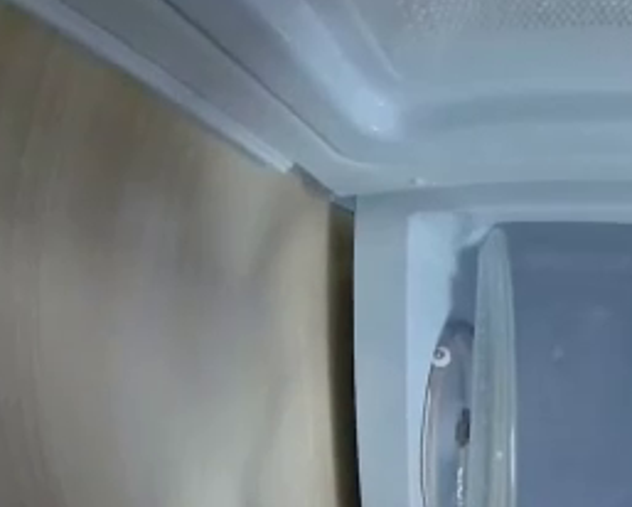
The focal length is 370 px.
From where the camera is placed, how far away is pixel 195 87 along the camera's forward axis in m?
0.120

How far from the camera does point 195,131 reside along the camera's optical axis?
0.136 meters

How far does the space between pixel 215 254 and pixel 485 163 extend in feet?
0.331

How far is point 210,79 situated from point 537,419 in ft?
1.308

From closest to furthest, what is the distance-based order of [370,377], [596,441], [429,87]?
[429,87] < [370,377] < [596,441]

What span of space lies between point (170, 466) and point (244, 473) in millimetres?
35

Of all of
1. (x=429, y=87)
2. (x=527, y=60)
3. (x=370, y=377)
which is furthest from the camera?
(x=370, y=377)

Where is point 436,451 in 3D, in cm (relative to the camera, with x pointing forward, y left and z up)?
(20.6, -7.1, -12.5)

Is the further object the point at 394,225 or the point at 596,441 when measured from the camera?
the point at 596,441

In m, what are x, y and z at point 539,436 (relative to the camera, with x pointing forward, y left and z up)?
(0.313, -0.232, -0.192)

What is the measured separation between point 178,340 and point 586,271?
36.1 cm

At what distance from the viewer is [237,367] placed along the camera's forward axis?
0.145m

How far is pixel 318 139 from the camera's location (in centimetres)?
13.7

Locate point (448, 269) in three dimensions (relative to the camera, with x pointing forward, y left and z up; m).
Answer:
(0.221, -0.079, -0.007)

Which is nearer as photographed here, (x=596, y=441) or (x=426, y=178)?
(x=426, y=178)

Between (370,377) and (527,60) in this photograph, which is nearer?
(527,60)

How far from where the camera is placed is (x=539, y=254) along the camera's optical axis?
309 mm

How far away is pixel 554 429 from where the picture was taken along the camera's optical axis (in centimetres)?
30.5

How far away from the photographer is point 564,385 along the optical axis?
0.309 meters

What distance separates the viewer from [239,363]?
0.480 feet

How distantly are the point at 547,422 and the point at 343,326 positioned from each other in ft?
0.928

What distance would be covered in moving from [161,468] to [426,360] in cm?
13.8

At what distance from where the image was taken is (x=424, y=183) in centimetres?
15.3
